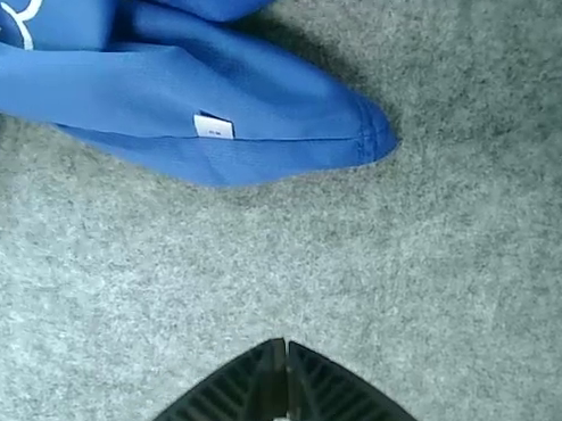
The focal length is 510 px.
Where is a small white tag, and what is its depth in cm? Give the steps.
Location: (215, 128)
Edge pixels: (195, 125), (232, 128)
Size in pixels = sqrt((232 - 195)^2 + (128 - 125)^2) = 37 px
True size ≈ 1.4 cm
Distance from the camera = focal length * true size / size in pixels = 510 * 1.4 / 37 = 19.3 cm
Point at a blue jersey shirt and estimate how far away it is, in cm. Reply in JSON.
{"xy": [139, 73], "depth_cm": 17.2}
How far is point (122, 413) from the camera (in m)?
0.264
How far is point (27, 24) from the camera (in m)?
0.180
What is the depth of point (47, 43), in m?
0.180
